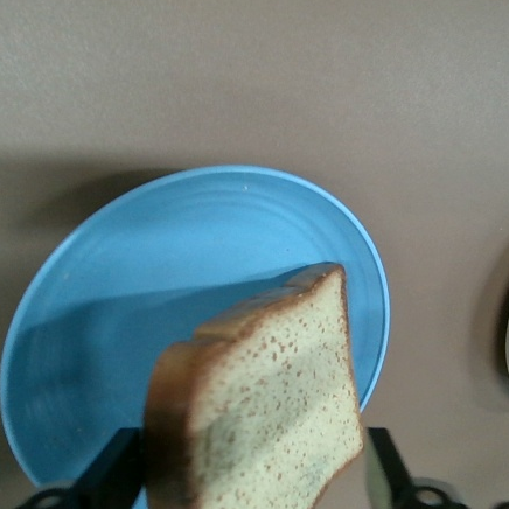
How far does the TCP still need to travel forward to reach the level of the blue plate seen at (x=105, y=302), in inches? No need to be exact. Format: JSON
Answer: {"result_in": 2}
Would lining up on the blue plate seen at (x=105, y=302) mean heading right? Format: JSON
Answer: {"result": false}
